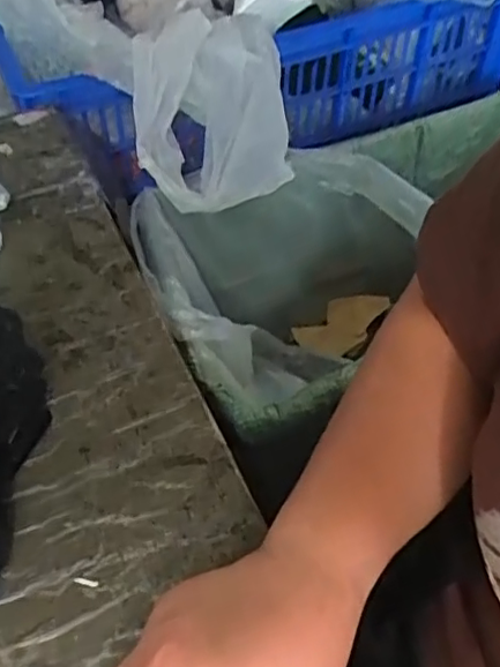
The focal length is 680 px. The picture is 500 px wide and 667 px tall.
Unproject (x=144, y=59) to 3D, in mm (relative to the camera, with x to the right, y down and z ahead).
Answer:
(-99, -258, 641)

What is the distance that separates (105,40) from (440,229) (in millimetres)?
528

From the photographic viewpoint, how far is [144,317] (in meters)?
0.492

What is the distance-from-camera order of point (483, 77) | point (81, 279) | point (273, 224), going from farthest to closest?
point (483, 77)
point (273, 224)
point (81, 279)

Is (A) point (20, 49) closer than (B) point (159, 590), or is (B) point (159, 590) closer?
(B) point (159, 590)

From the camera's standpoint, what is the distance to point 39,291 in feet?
1.692

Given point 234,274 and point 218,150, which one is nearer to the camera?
point 218,150

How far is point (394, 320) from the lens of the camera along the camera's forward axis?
0.423 metres

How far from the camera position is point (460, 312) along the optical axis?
1.185 feet

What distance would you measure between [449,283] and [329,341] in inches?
25.52

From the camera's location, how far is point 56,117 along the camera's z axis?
669 millimetres

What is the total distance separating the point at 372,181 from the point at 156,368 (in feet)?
1.526

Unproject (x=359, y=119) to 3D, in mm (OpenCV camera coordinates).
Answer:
(143, -279, 899)

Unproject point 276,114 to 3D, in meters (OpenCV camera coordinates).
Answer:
(0.026, -0.215, 0.674)

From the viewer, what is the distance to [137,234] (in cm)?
71.0

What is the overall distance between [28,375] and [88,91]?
38.3 centimetres

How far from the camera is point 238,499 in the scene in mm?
393

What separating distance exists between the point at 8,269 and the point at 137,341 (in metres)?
0.136

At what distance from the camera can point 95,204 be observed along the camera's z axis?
22.97 inches

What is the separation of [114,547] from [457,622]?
186mm

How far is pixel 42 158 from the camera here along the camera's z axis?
0.610 metres

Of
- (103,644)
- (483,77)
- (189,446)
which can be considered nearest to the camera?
(103,644)

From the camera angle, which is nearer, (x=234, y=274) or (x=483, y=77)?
(x=234, y=274)
